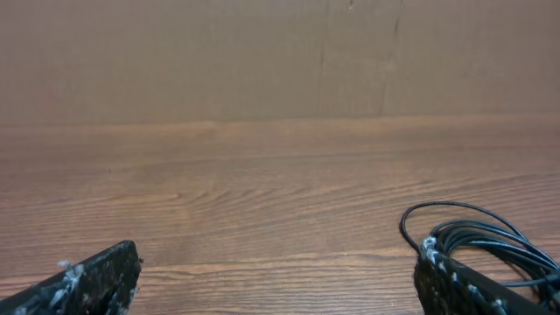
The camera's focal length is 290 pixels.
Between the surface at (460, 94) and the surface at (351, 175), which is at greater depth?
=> The surface at (460, 94).
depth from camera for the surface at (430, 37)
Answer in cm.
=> ~57.0 cm.
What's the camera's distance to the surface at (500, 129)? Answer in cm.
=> ~58.1 cm.
